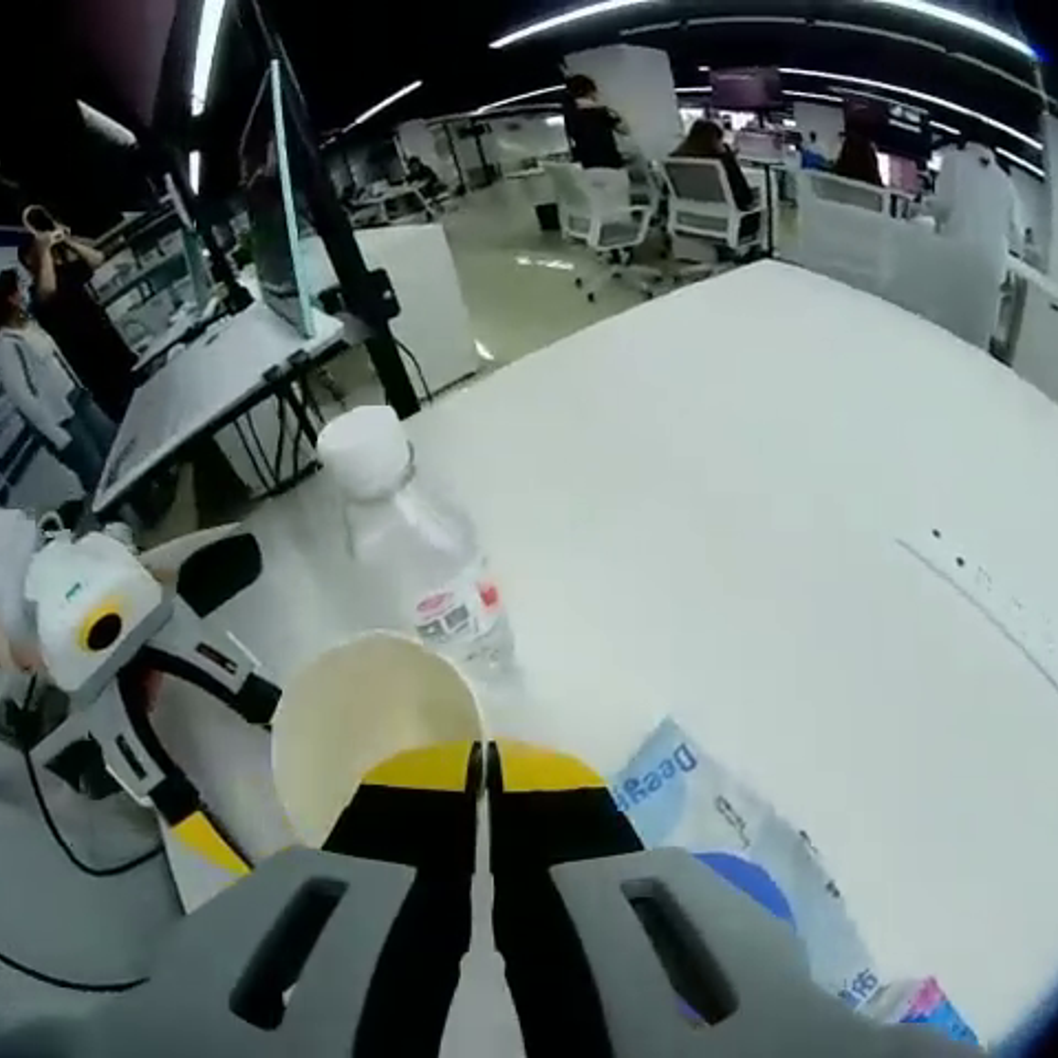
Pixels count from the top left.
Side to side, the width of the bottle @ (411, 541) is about 4.5 centimeters.
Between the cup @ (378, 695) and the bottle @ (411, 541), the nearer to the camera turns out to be the cup.
